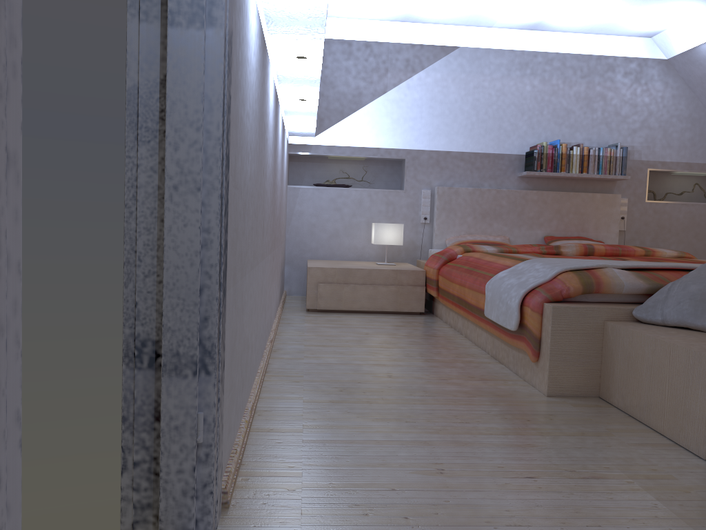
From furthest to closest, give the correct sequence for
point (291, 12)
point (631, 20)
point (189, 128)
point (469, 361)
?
point (631, 20)
point (469, 361)
point (291, 12)
point (189, 128)

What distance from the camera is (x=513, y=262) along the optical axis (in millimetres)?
3201

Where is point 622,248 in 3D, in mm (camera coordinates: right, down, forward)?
(1937, -121, 4387)

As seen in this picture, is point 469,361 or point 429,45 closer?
point 469,361

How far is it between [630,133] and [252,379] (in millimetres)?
4604

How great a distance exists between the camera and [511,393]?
242 centimetres

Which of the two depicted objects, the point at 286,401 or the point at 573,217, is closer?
the point at 286,401

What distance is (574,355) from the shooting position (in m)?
2.39

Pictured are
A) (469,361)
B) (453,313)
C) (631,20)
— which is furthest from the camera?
(631,20)

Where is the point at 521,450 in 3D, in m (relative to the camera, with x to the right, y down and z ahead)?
(0.50, 0.54, 1.80)

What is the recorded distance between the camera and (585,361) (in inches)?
94.3

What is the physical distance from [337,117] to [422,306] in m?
1.87

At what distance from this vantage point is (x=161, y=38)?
1189 mm

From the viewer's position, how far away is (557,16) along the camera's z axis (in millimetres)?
4962

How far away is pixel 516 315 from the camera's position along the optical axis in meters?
2.56

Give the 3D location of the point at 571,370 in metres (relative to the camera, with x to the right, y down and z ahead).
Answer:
(0.85, 0.41, 2.39)

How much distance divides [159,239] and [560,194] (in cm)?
470

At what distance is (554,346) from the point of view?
7.81 feet

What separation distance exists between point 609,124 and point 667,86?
24.5 inches

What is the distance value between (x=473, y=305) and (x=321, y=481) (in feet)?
6.37

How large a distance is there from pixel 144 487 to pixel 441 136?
4.53 metres

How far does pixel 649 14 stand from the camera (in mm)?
4840

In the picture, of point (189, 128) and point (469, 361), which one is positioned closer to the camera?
point (189, 128)
